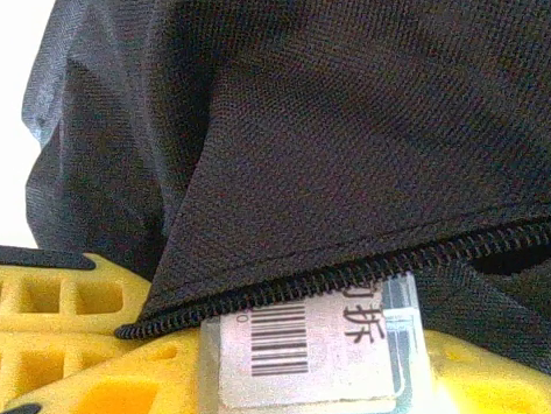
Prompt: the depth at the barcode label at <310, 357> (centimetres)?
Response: 8.0 cm

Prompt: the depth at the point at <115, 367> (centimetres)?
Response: 7.7 cm

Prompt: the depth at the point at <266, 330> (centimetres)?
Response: 8.4 cm

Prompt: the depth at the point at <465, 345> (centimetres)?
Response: 8.2 cm

